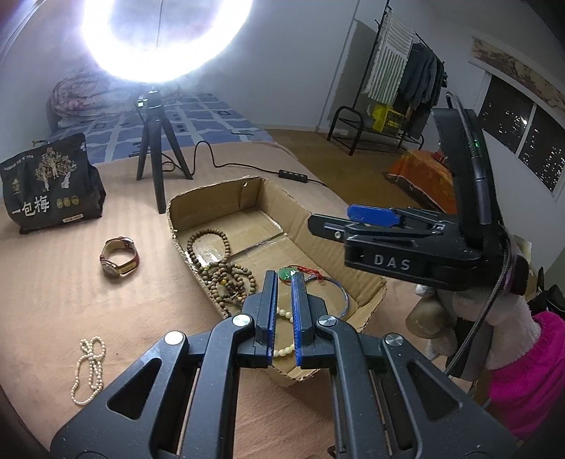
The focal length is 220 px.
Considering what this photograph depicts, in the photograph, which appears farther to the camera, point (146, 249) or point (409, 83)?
point (409, 83)

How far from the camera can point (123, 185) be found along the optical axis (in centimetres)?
34.8

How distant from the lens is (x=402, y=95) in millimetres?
1773

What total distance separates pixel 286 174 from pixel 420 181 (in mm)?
1301

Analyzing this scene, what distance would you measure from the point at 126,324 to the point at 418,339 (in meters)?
0.39

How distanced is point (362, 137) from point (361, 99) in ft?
1.46

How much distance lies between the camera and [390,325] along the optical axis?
0.26 m

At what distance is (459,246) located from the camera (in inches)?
3.49

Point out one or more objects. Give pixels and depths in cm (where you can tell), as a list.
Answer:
- pearl necklace (88, 367)
- brown-strapped watch (118, 256): 23.6 cm

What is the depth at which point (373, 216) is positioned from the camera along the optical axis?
206 millimetres

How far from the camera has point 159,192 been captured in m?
0.32

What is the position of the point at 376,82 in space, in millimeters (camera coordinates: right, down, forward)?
(806, -1215, 1466)

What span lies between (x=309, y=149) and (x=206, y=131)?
109.6 centimetres

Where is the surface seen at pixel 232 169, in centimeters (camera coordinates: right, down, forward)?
(-11.6, -12.2, 47.3)

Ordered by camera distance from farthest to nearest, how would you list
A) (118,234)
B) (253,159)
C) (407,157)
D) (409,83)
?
(409,83) → (407,157) → (253,159) → (118,234)

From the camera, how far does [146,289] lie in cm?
21.8

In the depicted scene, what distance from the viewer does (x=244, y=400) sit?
0.515 feet

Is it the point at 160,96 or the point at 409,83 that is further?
the point at 409,83
